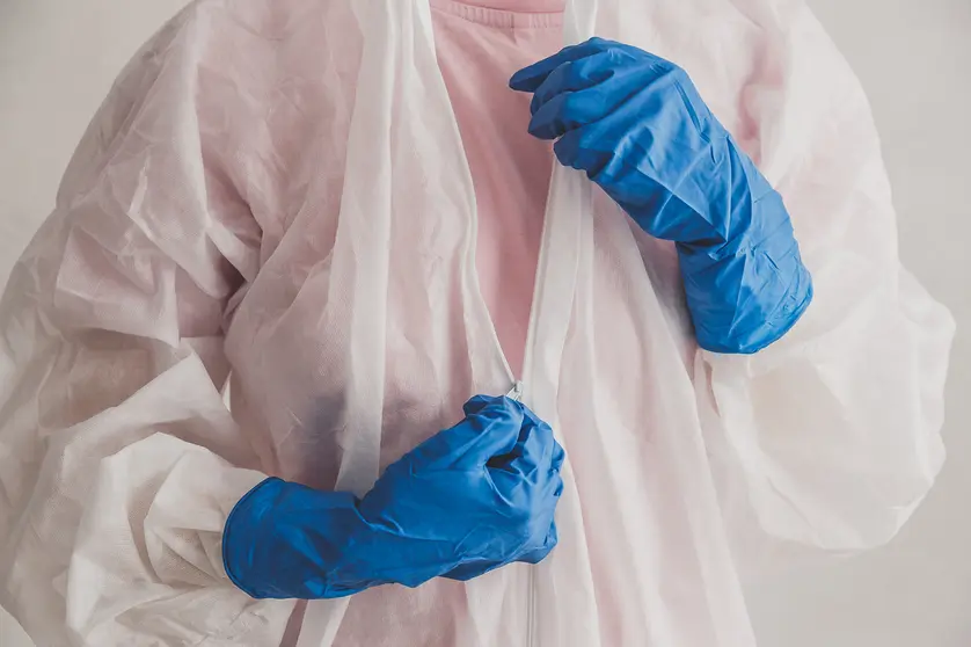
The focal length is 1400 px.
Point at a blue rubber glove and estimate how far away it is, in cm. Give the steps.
Location: (408, 515)
Opposite edges: (227, 568), (559, 469)
Size in the image = √((559 − 227)² + (568 − 469)²) = 346 px
Real size ≈ 20.5 cm
Depth = focal length × real size ÷ size in the image = 1400 × 20.5 ÷ 346 = 82.9 cm
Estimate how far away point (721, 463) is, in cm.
97.8
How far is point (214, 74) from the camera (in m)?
0.916
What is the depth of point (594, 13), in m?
0.920
